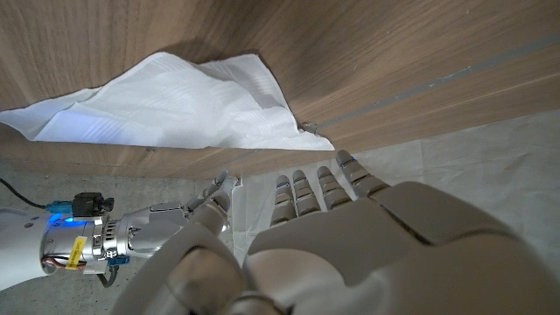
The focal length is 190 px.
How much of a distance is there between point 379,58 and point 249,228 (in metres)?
0.88

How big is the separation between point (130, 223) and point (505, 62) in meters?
0.50

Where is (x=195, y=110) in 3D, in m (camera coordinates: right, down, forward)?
(-0.106, -0.063, 0.258)

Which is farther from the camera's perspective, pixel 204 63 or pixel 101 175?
pixel 101 175

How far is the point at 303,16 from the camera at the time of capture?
0.459 ft

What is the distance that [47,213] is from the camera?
261 millimetres

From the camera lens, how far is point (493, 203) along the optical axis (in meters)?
0.34

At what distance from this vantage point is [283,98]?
25.0 cm

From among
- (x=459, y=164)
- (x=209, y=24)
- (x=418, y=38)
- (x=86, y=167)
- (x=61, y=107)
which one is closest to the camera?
(x=209, y=24)

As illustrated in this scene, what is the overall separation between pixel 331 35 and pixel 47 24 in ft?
0.68

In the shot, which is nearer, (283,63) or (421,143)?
(283,63)

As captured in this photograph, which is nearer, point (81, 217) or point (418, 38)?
point (418, 38)

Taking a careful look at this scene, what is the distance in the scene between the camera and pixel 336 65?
194 mm

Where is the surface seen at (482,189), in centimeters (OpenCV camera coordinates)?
(38.2, 4.6, 36.0)

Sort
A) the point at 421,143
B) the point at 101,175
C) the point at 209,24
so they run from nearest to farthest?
the point at 209,24, the point at 421,143, the point at 101,175

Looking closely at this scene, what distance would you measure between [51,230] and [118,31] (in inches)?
10.28

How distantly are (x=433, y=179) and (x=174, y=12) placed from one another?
1.703 ft

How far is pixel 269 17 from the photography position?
5.48 inches

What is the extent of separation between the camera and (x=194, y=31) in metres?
0.15

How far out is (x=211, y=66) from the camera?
0.602 feet

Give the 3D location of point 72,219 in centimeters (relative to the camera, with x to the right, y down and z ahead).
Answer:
(-27.4, 7.0, 26.2)

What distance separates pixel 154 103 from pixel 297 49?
18.0 cm

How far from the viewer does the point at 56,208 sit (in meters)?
0.26
